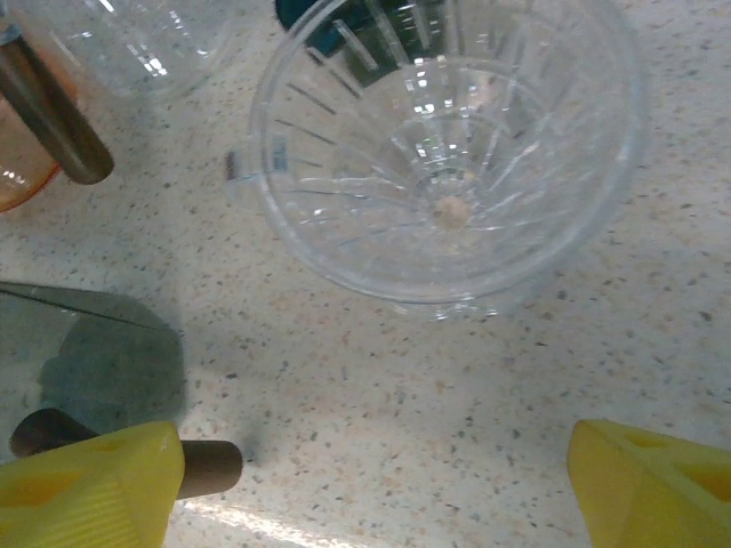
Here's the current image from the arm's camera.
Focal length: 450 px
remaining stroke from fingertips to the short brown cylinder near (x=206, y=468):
47 millimeters
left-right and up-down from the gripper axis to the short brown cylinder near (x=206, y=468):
61 millimeters to the left and 62 millimeters down
